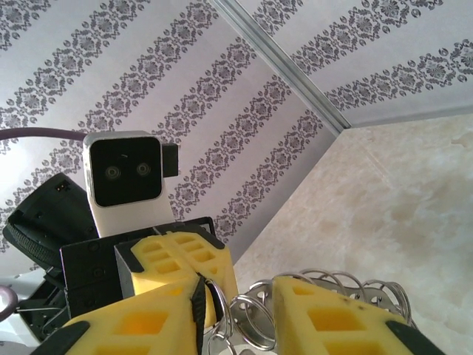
- Work out how far the gripper fingertips are from the thin black strip at <196, 303>.
a. 0.7 in b. 4.8 in c. 1.3 in d. 2.5 in
- a.
